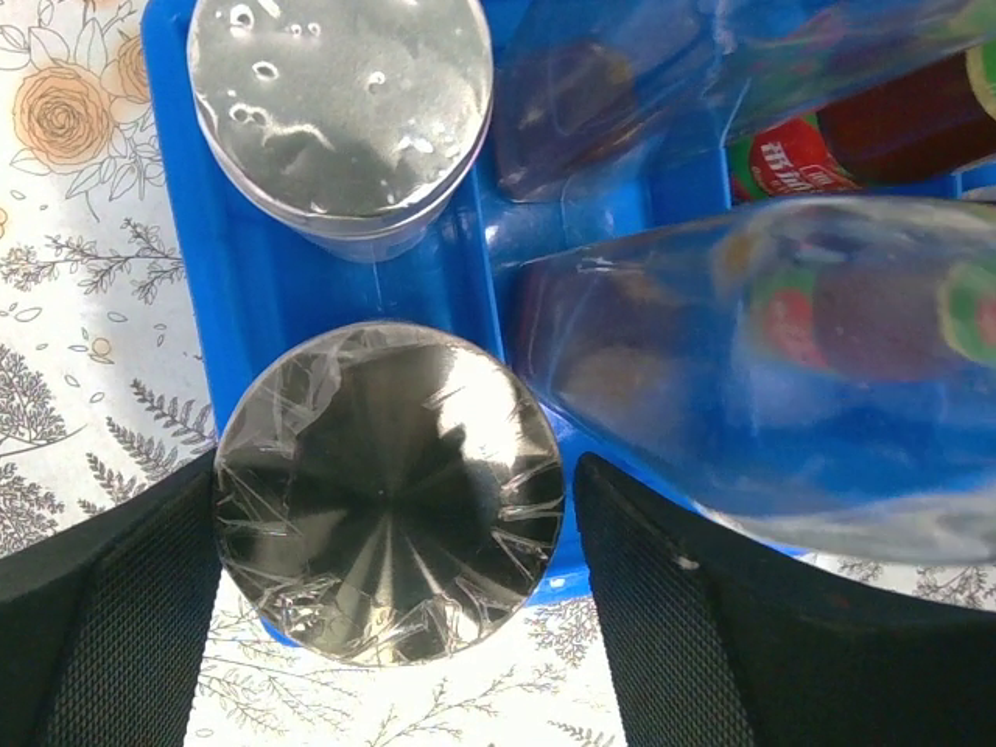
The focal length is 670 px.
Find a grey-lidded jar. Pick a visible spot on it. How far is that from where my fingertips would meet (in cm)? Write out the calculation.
Where the fingertips would meet: at (407, 465), depth ≈ 14.9 cm
Grey-lidded jar: at (343, 84), depth ≈ 12.2 cm
Ahead = object depth - fingertip depth = 12.2 - 14.9 = -2.7 cm
Right of the fingertips ≈ -1.1 cm
Down from the fingertips ≈ -7.3 cm
Distance = sqrt(ahead^2 + right^2 + down^2) = sqrt((-2.7)^2 + (-1.1)^2 + (-7.3)^2) = 7.9 cm
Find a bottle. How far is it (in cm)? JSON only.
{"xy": [984, 101], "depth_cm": 15.1}
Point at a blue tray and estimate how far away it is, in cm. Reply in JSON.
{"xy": [475, 252], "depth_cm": 23.3}
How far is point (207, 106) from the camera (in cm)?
12.2
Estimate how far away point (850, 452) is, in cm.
8.6
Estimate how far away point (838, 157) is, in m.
0.196
